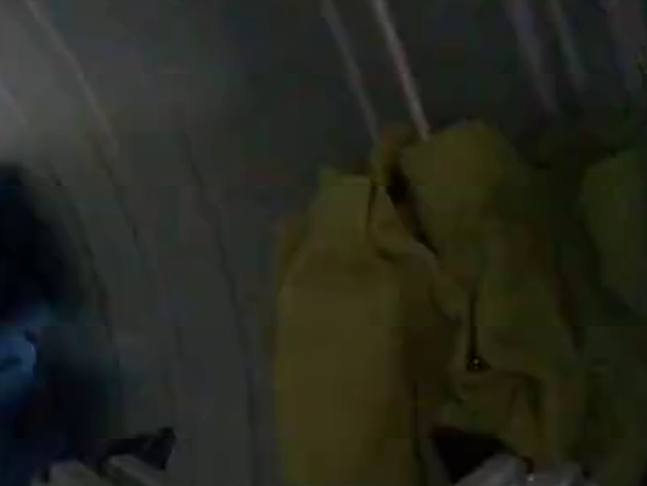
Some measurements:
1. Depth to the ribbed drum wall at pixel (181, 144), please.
Around 25.2 centimetres
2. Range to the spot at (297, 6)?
Around 22.5 centimetres
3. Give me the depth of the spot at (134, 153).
Around 25.9 centimetres
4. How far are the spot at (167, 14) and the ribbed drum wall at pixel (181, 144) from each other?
Around 5.3 centimetres
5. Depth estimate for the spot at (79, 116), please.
Around 25.9 centimetres
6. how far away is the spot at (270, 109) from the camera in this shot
Around 24.0 centimetres
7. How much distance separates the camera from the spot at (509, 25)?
Around 21.3 centimetres
